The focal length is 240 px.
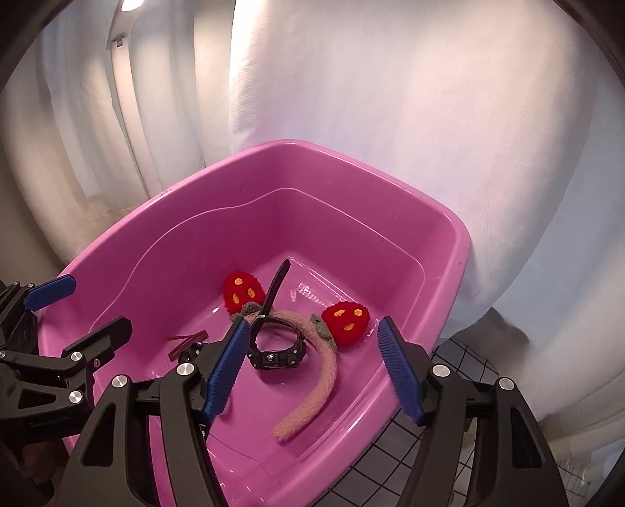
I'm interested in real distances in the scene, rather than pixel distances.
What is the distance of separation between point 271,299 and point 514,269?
0.26 metres

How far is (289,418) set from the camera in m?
0.23

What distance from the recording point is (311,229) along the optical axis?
0.33 m

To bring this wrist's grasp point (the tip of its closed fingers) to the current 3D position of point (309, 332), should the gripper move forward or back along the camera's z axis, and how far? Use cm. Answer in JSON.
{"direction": "forward", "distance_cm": 15.1}

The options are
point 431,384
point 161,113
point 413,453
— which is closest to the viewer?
point 431,384

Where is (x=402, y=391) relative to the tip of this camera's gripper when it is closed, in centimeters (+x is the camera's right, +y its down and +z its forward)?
(3.3, 1.2, -5.1)

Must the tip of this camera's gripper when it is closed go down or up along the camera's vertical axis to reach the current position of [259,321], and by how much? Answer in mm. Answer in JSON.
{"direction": "down", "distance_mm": 31}

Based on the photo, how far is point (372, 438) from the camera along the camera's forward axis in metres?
0.09

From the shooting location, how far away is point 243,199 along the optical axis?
0.907 ft

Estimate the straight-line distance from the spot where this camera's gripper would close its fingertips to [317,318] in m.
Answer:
0.16

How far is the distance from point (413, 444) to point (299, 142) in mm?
407

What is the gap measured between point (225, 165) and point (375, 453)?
14.83 inches

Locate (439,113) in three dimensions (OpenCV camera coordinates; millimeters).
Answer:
(115, -140, 165)

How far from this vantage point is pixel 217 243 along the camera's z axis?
0.28 meters

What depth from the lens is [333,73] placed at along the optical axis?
0.20m

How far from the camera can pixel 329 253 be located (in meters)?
0.33

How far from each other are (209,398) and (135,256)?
0.668 ft

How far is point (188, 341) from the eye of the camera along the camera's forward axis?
0.949ft

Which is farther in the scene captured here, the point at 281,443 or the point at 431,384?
the point at 281,443

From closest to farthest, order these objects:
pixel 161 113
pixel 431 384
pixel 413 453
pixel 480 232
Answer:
pixel 431 384 < pixel 480 232 < pixel 413 453 < pixel 161 113

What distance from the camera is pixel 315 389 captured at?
0.25m

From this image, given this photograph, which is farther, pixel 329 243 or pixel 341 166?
pixel 329 243

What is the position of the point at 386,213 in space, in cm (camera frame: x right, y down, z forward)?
(7.7, -5.5, 24.1)

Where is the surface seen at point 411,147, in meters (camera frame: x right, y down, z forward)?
(0.102, -0.125, 0.217)

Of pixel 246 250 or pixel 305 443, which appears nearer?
pixel 305 443

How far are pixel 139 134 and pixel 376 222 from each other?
0.40 meters

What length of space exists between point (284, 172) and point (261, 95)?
10.7 centimetres
